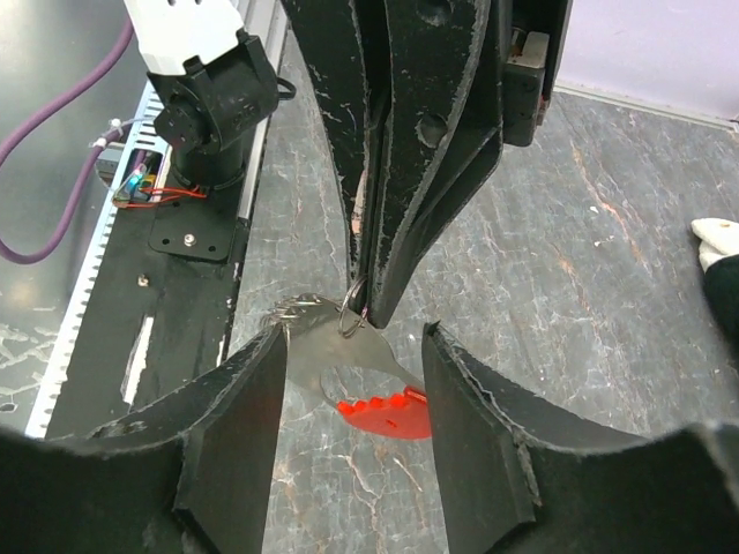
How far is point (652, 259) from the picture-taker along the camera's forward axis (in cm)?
57.4

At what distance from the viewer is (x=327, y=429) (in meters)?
0.408

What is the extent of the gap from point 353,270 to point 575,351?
0.397 meters

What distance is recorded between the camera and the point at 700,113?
75.2 centimetres

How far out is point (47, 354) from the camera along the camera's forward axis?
1.242ft

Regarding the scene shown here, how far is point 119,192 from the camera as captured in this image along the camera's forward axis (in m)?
0.435

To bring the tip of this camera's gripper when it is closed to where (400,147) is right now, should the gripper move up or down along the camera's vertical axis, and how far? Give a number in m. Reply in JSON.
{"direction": "up", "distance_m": 0.052}

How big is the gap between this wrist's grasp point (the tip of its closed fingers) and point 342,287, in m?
0.316

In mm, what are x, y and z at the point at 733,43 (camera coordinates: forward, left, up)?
(679, -491, 315)

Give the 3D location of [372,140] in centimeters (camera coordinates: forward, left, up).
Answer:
(13.9, -0.1, 3.8)

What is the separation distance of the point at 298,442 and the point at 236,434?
33.3 centimetres

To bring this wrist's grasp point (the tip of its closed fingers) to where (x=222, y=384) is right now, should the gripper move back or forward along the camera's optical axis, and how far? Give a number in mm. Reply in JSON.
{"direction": "back", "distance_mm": 54}

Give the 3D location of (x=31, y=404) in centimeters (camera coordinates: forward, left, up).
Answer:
(36.2, 25.1, -9.5)

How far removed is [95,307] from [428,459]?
0.992 ft

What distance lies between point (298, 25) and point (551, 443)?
10.7cm

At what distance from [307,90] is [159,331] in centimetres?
31.5

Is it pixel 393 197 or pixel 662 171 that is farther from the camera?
pixel 662 171

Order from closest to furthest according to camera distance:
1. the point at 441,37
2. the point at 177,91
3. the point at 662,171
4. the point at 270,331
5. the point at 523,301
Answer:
the point at 441,37
the point at 270,331
the point at 177,91
the point at 523,301
the point at 662,171

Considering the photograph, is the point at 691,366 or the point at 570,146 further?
the point at 570,146

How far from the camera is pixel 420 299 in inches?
18.89

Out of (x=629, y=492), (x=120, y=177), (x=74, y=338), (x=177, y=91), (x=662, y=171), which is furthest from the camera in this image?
(x=662, y=171)

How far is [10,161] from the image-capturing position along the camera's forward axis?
439 millimetres

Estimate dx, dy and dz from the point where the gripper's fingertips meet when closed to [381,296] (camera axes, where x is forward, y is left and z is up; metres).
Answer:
(0.018, -0.009, 0.011)

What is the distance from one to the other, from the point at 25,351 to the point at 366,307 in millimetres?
336

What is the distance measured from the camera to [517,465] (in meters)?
0.059

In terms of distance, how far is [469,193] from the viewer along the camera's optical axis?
184mm

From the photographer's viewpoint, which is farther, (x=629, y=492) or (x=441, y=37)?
(x=441, y=37)
